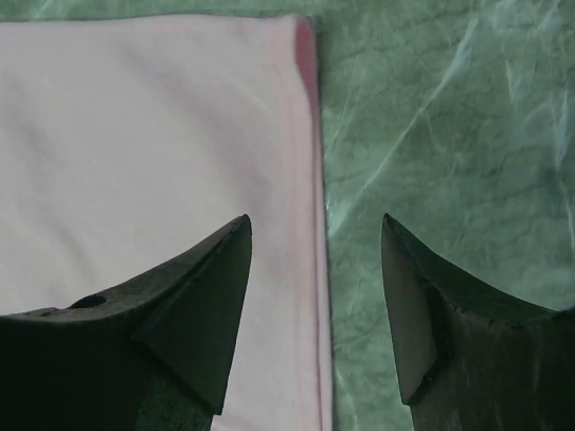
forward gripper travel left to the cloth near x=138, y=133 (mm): 82
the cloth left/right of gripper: left
